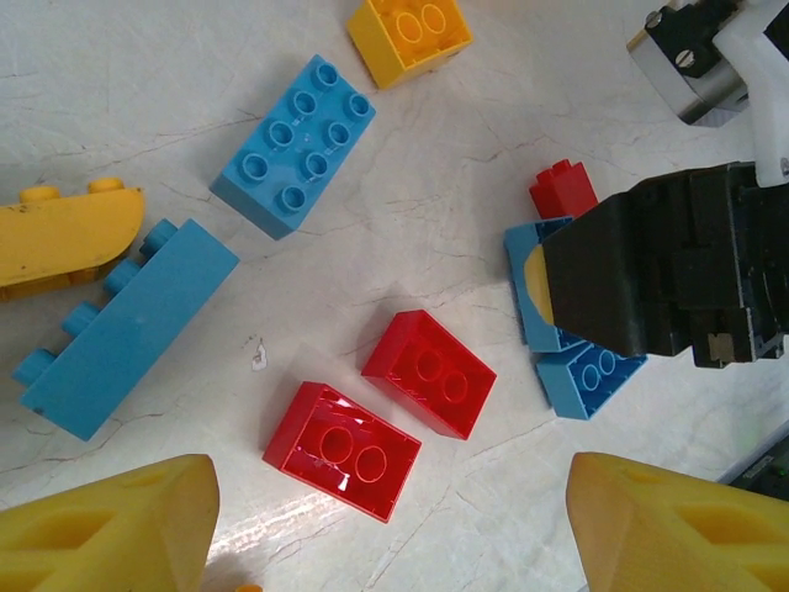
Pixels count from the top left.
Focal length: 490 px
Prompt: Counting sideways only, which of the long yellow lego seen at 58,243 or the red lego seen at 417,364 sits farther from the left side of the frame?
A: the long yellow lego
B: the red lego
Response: B

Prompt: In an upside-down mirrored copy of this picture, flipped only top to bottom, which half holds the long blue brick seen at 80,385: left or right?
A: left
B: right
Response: A

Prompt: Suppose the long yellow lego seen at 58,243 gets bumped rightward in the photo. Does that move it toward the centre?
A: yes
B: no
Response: A

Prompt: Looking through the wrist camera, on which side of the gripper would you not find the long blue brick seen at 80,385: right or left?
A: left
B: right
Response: B

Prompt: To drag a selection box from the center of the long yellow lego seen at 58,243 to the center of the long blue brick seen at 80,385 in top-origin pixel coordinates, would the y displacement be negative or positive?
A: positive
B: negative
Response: A

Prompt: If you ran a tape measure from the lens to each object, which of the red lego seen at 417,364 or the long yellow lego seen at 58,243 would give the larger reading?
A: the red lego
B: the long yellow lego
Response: A

